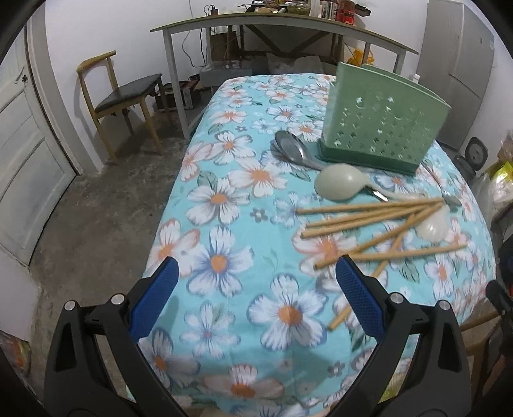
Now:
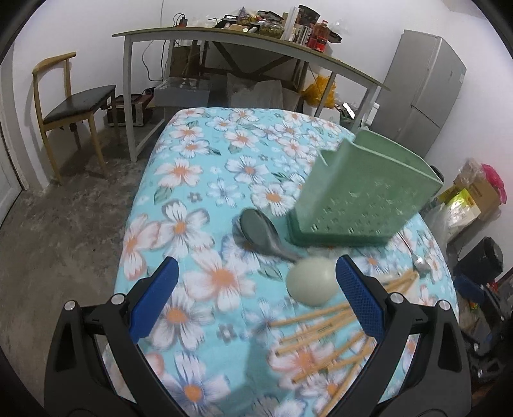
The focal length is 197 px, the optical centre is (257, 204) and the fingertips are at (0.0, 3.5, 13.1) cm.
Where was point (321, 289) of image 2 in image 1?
[345, 188]
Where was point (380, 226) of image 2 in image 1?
[401, 149]
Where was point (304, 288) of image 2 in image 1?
[329, 186]
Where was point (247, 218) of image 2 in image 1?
[282, 137]
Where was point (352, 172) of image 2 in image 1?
[353, 85]
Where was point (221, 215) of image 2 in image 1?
[261, 138]
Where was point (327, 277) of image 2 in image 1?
[350, 180]
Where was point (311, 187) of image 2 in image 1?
[328, 107]
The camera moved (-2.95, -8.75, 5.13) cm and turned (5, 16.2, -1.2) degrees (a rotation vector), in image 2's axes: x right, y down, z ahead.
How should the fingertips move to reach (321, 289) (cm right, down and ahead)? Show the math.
Match in image 1: (345, 188)
Lens distortion: too large to triangulate
Estimated depth ≈ 18.0 cm
Right of the camera ≈ 6.5 cm
Down from the camera ≈ 8.7 cm
From the fingertips = (right, down, depth) − fingertips = (6.5, 8.7, 18.0) − (0.0, 3.5, 13.1) = (6.5, 5.2, 4.9) cm
Would the fingertips close on that exact spot? no
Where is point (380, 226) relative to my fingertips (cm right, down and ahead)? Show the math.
Match in image 1: (401, 149)
Lens distortion: too large to triangulate
Estimated depth ≈ 23.7 cm
Right of the camera ≈ 17.3 cm
Down from the camera ≈ 3.1 cm
From the fingertips = (right, down, depth) − fingertips = (17.3, 3.1, 23.7) − (0.0, 3.5, 13.1) = (17.3, -0.4, 10.6) cm
Would the fingertips close on that exact spot? no
